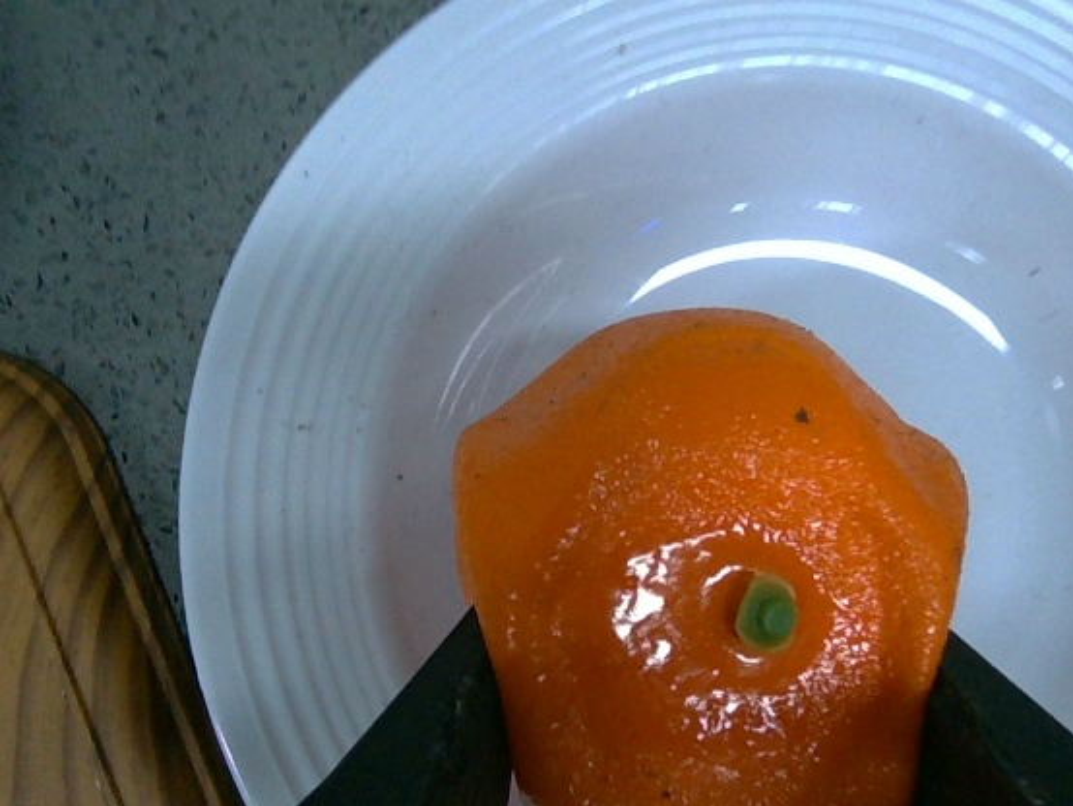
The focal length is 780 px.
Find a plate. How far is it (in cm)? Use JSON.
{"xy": [982, 192], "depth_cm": 15.2}
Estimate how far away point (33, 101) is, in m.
0.17
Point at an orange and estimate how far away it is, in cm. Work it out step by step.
Pixel: (700, 483)
Endpoints: (467, 594), (955, 594)
Apparent size = 955 - 467 = 488 px
Physical size ≈ 5.4 cm
Depth = focal length × physical size / apparent size = 780 × 5.4 / 488 = 8.6 cm
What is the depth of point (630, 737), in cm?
8.1
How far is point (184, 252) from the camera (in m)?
0.17
